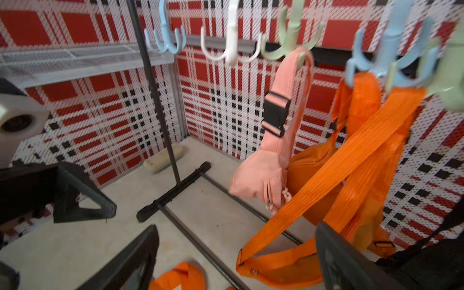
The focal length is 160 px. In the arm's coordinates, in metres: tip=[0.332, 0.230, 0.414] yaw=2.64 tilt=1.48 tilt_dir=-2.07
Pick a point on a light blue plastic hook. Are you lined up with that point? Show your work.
Light blue plastic hook: pixel (165, 46)
Spot straight below the gripper: below the image
Offset right in the image ≈ -0.138 m
Offset up in the image ≈ 0.300 m
Image right, in the arm's axes = (cos(yaw), sin(yaw)) = (cos(2.64), sin(2.64)) = (-0.877, 0.481)
Image up, in the arm's axes = (-sin(yaw), cos(yaw)) = (-0.481, -0.877)
Move = offset right · image right + offset up · image up = -0.138 · (-0.877, 0.481) + 0.300 · (-0.481, -0.877) = (-0.023, -0.329) m
Goal = tip + move = (0.332, 0.230) + (-0.023, -0.329) = (0.309, -0.099) m
Distance to move = √((-0.023)² + (-0.329)²) = 0.330 m
Lined up (within 0.02 m)? 0.330 ≥ 0.02, so no
